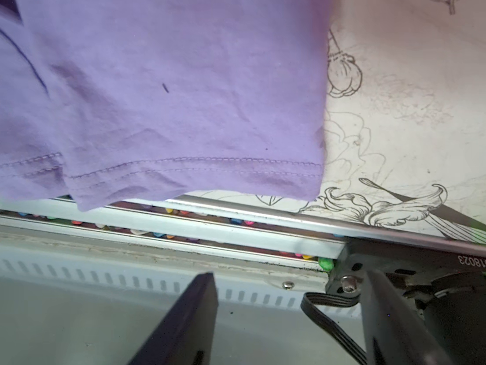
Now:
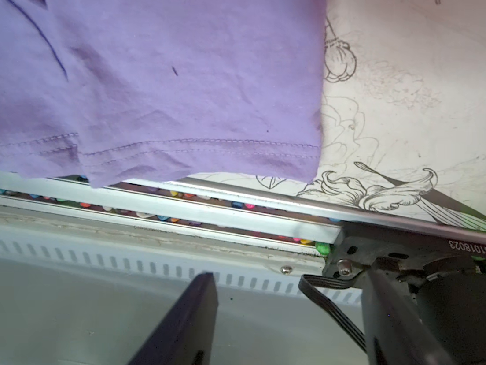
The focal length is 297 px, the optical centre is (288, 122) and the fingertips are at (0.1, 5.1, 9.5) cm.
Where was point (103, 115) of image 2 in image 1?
[89, 136]
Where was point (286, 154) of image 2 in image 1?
[287, 173]
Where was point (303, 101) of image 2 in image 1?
[305, 119]
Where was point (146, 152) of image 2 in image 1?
[137, 172]
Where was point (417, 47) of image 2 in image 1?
[428, 60]
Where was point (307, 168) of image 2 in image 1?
[309, 186]
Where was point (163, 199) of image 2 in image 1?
[158, 217]
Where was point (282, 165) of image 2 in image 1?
[283, 184]
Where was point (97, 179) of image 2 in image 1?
[85, 202]
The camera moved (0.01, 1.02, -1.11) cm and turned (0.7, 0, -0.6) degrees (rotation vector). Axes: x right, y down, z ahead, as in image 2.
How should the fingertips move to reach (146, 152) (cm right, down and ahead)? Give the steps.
Same point in image 1: (137, 172)
Lens distortion: small
With the camera's turn undone = (137, 172) rotated by (-0.7, 0, 0.6) degrees = (136, 174)
Disparity in y = 174 - 152 = 22 px
Pixels from centre = 174 - 122 = 52 px
Depth = (focal length · move down - pixels from centre · move ahead) / disparity = (297 · 1.02 - 52 · (-1.11)) / 22 = (302.94 - (-57.72)) / 22 = 360.66 / 22 = 16.4 cm
Right of the camera = (x - centre x) · depth / focal length = (146 - 288) · 16.4 / 297 = -7.8 cm
Down from the camera = (y - centre y) · depth / focal length = (152 - 122) · 16.4 / 297 = 1.7 cm
From the fingertips = (right, down, depth) - fingertips = (-7.8, 1.7, 16.4) - (0.1, 5.1, 9.5) = (-7.9, -3.4, 6.9) cm
Is that point where the fingertips would close? no
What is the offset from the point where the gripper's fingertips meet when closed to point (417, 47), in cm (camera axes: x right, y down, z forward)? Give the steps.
Same point in image 1: (428, 60)
Lens distortion: small
With the camera's turn undone = (428, 60) rotated by (-0.7, 0, 0.6) degrees = (428, 65)
Disparity in y = 65 - 47 = 18 px
Pixels from centre = 65 - 122 = -57 px
Depth = (focal length · move down - pixels from centre · move ahead) / disparity = (297 · 1.02 - (-57) · (-1.11)) / 18 = (302.94 - 63.27) / 18 = 239.67 / 18 = 13.3 cm
Right of the camera ≈ 5.8 cm
Down from the camera ≈ -3.1 cm
From the fingertips = (right, down, depth) - fingertips = (5.8, -3.1, 13.3) - (0.1, 5.1, 9.5) = (5.7, -8.2, 3.8) cm
Is that point where the fingertips would close? no
